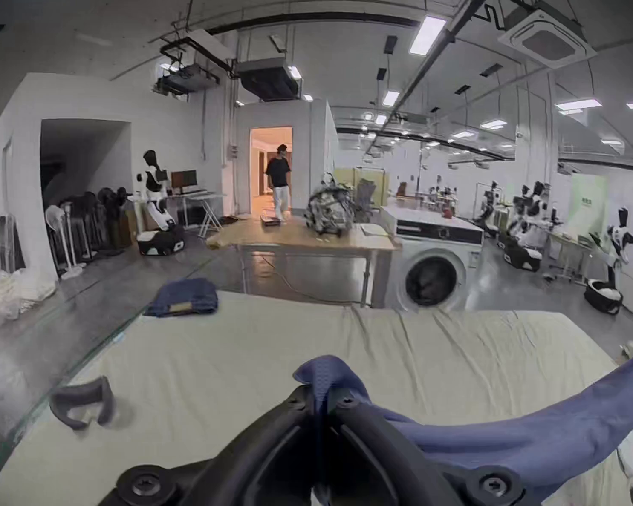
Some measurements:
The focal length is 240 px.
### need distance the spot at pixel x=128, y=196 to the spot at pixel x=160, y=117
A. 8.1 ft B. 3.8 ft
A. 8.1 ft

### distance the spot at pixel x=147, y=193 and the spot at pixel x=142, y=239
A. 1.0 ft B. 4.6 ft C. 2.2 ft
C. 2.2 ft

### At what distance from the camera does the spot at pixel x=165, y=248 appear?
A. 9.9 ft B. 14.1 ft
A. 9.9 ft

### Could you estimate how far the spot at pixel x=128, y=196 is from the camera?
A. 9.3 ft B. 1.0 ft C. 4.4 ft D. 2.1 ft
A. 9.3 ft

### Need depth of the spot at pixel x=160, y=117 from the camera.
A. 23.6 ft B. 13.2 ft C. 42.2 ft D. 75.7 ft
B. 13.2 ft

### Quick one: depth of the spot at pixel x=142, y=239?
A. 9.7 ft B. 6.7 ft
A. 9.7 ft

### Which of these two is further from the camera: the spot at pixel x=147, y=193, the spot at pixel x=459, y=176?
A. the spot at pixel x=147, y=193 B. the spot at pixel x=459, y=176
B. the spot at pixel x=459, y=176

